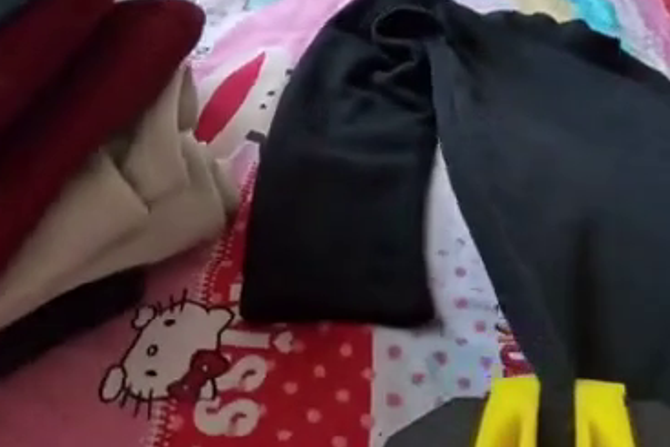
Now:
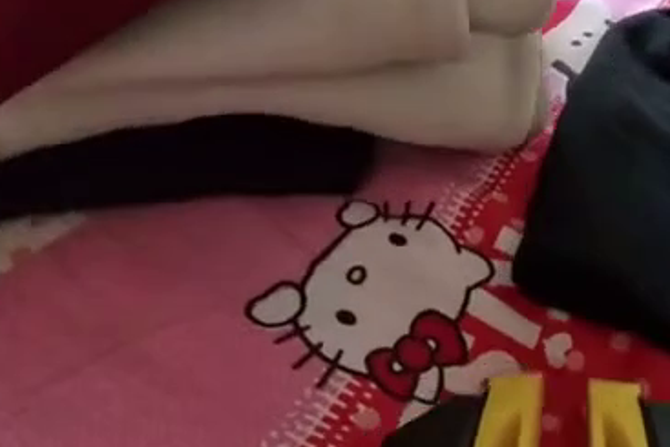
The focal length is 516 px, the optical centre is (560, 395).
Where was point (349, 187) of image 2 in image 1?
[134, 301]
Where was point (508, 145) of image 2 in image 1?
[219, 229]
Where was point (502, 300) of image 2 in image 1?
[242, 329]
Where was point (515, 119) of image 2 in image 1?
[212, 215]
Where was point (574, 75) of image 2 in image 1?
[263, 139]
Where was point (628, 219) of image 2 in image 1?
[309, 243]
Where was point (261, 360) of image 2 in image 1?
[116, 419]
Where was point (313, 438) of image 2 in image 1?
out of view
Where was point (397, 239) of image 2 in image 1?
[169, 322]
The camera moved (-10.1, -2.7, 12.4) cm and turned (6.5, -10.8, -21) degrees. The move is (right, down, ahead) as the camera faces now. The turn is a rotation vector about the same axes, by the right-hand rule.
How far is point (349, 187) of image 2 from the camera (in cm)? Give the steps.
Same point in image 1: (134, 301)
Lens distortion: too large to triangulate
Depth ≈ 20.1 cm
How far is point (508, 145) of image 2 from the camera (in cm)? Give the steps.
Same point in image 1: (219, 229)
Lens distortion: too large to triangulate
Depth ≈ 22.2 cm
